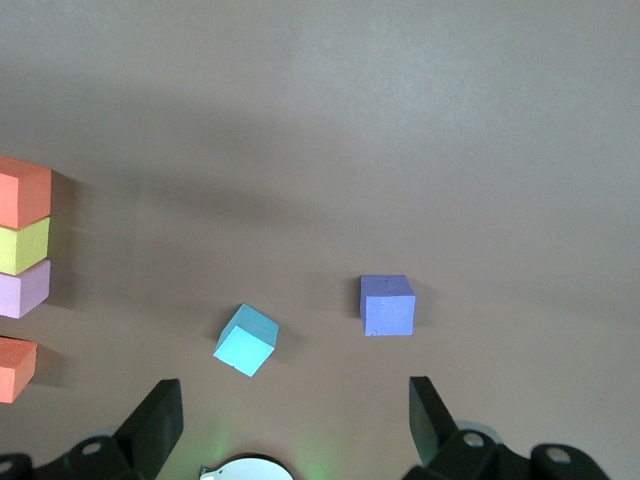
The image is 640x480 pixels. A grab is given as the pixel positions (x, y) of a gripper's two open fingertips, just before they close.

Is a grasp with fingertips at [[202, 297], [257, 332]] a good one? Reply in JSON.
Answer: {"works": false, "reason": "finger_hits_object"}

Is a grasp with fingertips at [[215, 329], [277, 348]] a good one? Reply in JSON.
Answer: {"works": true}

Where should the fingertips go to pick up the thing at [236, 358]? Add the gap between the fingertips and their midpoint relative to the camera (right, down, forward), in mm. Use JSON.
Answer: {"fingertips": [[220, 321], [273, 354]], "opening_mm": 88, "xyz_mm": [-104, 135, 538]}

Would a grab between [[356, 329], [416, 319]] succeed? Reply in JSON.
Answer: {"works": true}

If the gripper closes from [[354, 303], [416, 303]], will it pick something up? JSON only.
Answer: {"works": true}

